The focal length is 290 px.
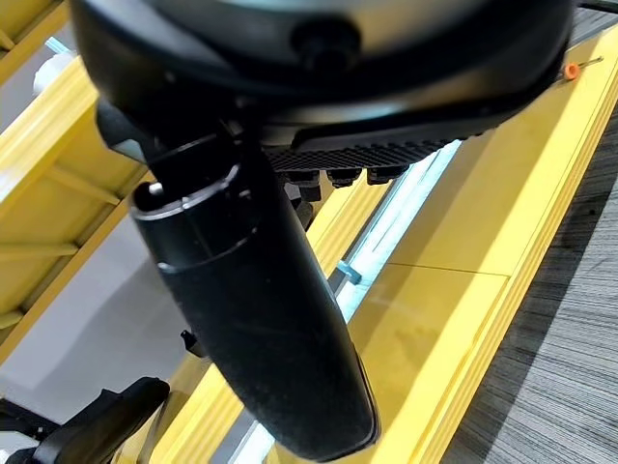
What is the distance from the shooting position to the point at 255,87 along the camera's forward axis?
46 millimetres

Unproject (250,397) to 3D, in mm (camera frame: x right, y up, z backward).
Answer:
(-15, -39, -75)

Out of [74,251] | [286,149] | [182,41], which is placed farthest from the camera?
[74,251]

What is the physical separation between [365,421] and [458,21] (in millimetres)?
102

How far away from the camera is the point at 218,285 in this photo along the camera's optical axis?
58 millimetres

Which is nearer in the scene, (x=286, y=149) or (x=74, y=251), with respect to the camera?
(x=286, y=149)

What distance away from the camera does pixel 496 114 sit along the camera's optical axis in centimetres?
5.2

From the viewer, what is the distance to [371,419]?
0.318ft

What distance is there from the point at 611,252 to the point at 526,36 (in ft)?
2.901

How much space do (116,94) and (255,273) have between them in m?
0.040

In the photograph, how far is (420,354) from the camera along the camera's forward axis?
2.089ft

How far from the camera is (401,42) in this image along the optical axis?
4.1cm

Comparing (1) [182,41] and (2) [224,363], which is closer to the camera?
(1) [182,41]

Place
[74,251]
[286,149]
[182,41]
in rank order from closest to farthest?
1. [182,41]
2. [286,149]
3. [74,251]

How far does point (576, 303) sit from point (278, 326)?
845mm

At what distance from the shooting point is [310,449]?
8.8 centimetres

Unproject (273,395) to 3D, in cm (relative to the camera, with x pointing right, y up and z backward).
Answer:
(-0.9, -3.8, -7.4)

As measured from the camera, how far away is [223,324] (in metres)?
0.062

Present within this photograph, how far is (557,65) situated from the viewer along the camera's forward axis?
4.9 cm

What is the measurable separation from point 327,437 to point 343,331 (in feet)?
0.111

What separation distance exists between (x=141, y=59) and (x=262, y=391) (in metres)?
0.073

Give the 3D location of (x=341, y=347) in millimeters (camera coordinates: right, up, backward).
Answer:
(9, -27, -78)

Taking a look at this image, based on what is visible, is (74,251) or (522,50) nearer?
(522,50)
